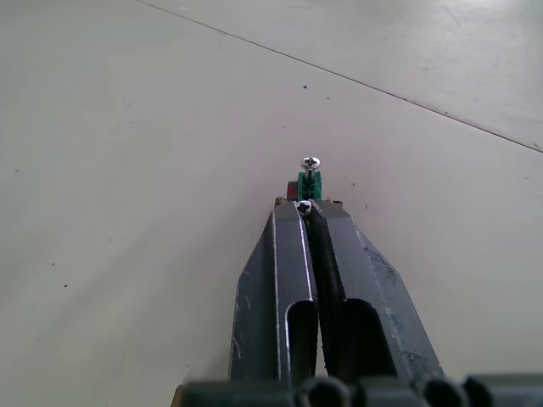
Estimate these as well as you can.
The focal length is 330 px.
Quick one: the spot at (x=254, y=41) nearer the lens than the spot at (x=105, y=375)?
no
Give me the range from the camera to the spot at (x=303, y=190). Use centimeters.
about 10.8 centimetres
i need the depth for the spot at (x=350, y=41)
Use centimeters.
about 19.1 centimetres
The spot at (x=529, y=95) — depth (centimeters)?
about 15.6 centimetres
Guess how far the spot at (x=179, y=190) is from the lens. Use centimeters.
about 12.6 centimetres
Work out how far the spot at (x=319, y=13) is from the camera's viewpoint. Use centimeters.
about 21.2 centimetres
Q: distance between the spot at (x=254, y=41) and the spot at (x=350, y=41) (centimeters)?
about 5.6 centimetres
